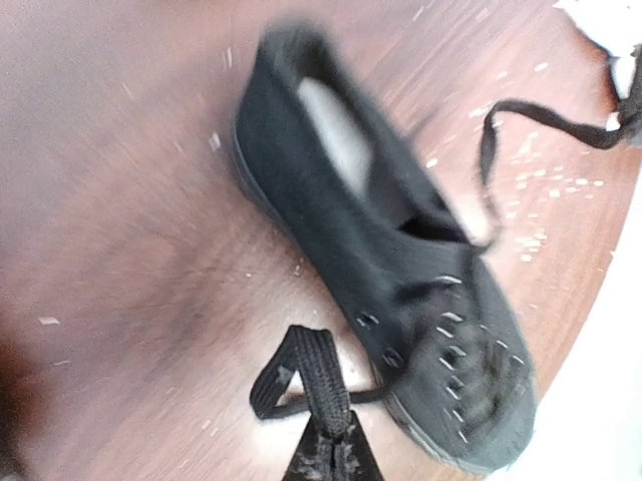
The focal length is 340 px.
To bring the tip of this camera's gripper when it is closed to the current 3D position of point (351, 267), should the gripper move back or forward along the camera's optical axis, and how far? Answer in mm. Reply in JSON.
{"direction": "forward", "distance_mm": 25}

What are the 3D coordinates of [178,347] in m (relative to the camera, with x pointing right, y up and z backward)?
(-0.073, -0.046, -0.147)

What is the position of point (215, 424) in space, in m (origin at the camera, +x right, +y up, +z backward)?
(-0.059, -0.089, -0.151)

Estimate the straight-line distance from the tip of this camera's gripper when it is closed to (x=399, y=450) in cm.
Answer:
11.8

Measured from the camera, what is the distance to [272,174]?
0.12 meters

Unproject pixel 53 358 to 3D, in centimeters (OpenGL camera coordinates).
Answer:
(-14.2, -5.5, -12.8)

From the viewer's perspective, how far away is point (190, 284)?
5.91 inches

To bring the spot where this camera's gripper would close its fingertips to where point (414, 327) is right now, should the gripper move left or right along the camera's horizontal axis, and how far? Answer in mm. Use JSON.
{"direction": "right", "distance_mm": 30}

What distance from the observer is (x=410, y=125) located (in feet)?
0.60

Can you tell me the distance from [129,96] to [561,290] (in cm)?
31.5

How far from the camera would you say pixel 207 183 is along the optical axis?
0.15 m

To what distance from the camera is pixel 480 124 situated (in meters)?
0.20

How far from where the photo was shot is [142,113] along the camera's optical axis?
14.4 cm

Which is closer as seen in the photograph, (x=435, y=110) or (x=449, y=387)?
(x=449, y=387)

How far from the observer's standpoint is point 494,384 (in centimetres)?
13.9

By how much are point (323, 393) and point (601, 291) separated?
11.78 inches

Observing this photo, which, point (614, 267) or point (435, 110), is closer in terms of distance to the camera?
point (435, 110)

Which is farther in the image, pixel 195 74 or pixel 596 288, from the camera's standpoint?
pixel 596 288

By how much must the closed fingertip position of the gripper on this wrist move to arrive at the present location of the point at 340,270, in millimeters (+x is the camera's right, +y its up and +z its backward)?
(3, 46, -29)

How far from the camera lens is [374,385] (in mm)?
175

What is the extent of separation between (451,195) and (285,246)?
0.10 metres

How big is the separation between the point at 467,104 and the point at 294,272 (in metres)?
0.16

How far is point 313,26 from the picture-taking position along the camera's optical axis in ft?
0.56

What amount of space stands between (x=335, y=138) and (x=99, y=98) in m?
0.13

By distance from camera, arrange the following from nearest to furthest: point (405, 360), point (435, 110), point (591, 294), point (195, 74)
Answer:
point (405, 360) < point (195, 74) < point (435, 110) < point (591, 294)

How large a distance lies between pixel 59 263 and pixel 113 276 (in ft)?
0.10

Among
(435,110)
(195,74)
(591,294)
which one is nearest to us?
(195,74)
